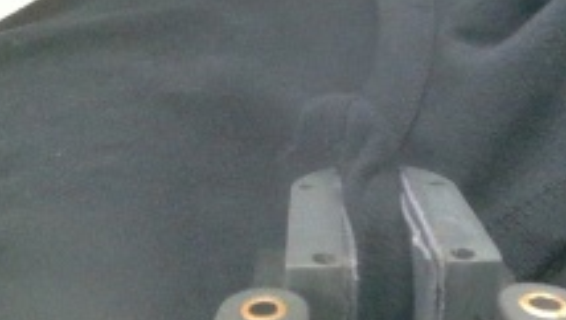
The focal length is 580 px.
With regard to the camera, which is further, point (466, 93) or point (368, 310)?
point (466, 93)

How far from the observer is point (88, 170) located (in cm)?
18.2

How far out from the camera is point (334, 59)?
0.191m

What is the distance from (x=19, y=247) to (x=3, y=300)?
1.9 centimetres

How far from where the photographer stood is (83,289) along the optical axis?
14.7 centimetres

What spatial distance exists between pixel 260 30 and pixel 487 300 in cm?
15.4

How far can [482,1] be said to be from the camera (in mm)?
176

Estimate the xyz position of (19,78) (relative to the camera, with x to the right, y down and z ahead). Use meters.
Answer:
(-0.099, -0.031, 0.224)

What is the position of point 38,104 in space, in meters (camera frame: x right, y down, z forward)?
(-0.087, -0.020, 0.211)

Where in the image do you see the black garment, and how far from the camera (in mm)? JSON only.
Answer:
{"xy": [85, 210], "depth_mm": 171}

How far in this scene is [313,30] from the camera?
0.664 feet

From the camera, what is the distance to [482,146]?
0.424 ft

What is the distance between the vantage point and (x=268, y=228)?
0.154m

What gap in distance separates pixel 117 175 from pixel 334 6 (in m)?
0.095

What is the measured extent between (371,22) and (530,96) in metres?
0.073

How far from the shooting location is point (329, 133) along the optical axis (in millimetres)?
164

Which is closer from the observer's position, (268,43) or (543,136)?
(543,136)
